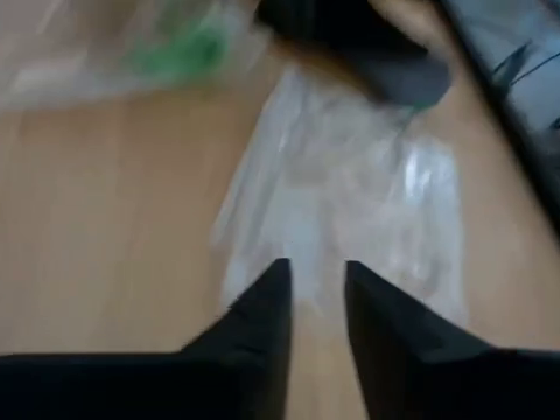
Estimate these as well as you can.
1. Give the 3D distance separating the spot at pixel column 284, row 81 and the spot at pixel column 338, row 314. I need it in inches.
The distance is about 6.5 in.
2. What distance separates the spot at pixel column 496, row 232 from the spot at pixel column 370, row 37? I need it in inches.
Just about 7.1 in.
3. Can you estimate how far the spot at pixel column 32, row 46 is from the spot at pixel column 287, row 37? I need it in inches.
Best guess: 6.9 in.
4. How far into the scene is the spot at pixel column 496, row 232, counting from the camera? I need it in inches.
About 11.4 in.
